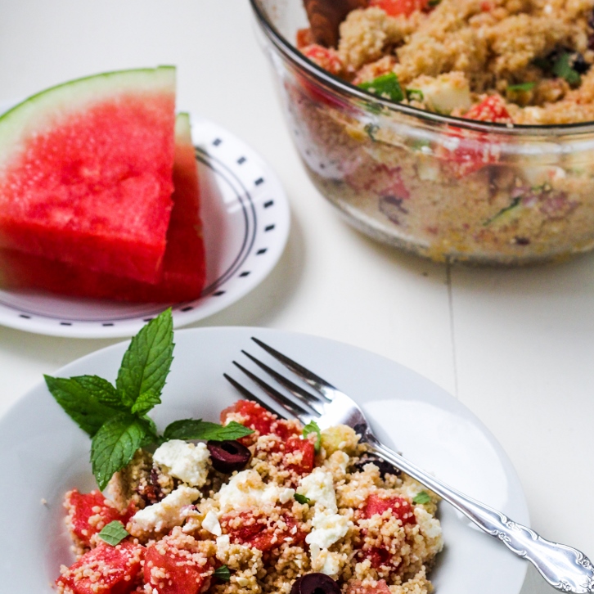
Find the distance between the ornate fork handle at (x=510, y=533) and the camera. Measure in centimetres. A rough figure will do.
52 cm.

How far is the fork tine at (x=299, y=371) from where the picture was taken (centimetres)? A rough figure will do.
About 59 cm.

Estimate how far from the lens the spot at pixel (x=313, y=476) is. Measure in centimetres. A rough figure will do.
54 cm.

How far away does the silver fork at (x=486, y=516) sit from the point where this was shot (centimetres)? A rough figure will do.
53 cm.

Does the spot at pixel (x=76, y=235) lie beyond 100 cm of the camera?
no

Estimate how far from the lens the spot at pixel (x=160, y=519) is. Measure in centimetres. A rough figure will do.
Maybe 52 cm.

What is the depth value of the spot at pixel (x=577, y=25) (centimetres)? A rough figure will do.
It's roughly 71 cm from the lens.

